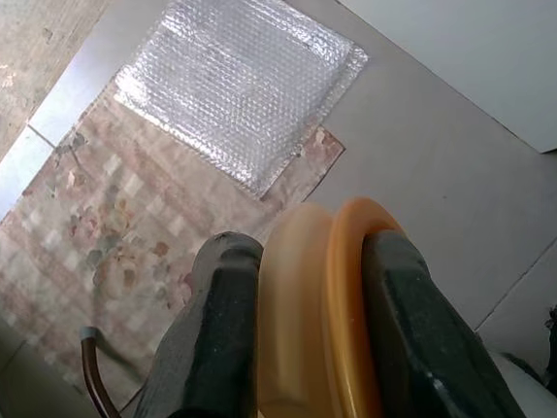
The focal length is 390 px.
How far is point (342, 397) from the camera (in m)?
0.063
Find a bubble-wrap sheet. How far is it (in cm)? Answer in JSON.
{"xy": [243, 88], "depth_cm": 65.3}
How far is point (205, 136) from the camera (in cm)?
66.6
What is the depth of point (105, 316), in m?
0.714
